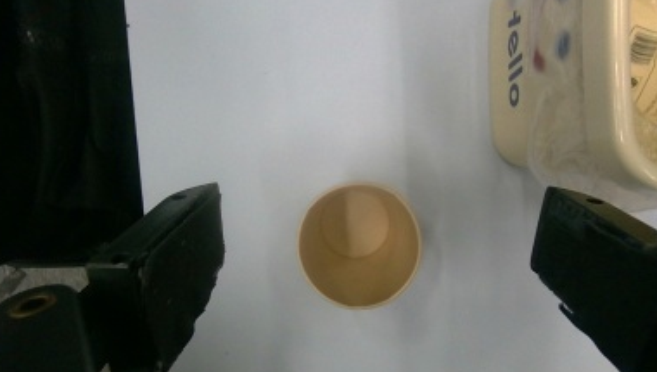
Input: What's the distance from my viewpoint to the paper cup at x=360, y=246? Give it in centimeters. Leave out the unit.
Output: 29.3
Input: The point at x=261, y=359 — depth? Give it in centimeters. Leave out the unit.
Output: 30.8
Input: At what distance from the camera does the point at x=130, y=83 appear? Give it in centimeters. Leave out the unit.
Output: 29.5
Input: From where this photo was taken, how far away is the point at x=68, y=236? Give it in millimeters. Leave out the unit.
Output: 344
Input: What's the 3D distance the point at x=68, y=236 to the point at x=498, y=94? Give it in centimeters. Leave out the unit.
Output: 38.1
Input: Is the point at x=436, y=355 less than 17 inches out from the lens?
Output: yes
